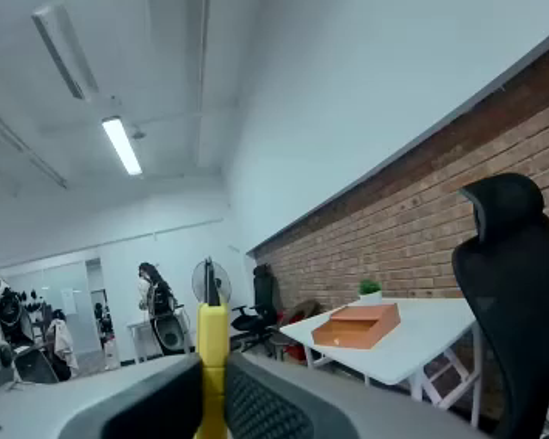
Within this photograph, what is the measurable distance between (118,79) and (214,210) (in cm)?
272.8

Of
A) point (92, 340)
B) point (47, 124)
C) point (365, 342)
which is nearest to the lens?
point (365, 342)

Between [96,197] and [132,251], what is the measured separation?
1253 millimetres

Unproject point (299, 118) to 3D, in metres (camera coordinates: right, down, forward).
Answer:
(0.209, -0.772, 1.778)

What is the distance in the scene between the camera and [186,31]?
5.902 feet

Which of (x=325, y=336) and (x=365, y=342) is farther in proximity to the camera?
(x=325, y=336)

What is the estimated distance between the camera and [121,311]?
10.157 feet

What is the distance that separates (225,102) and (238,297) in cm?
296.6

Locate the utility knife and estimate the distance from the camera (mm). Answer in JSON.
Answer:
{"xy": [211, 401], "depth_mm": 89}

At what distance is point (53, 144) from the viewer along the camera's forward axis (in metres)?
2.300

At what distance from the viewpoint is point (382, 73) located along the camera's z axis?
1051mm

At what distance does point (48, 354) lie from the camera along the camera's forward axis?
59.40 inches

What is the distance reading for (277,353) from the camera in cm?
252.9

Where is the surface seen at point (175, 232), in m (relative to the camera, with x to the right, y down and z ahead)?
(-1.681, 0.212, 3.750)

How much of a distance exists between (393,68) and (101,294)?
15.521 feet

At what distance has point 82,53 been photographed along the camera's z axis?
1196 millimetres

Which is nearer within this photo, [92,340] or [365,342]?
[365,342]

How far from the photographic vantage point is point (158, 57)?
6.373ft
